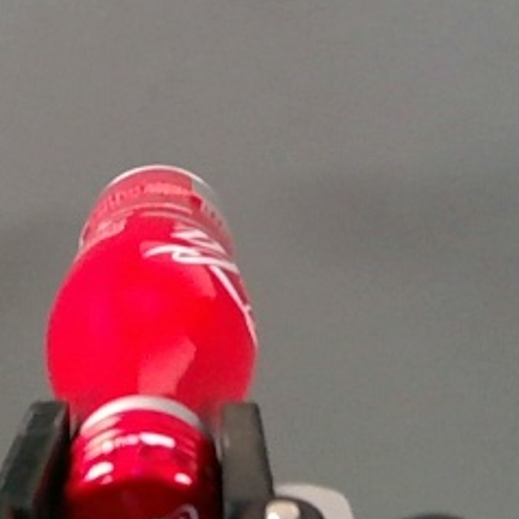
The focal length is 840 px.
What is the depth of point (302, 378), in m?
0.55
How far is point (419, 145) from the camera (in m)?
0.53
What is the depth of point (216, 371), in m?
0.17
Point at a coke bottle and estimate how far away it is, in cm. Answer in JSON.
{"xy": [149, 334], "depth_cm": 16.2}
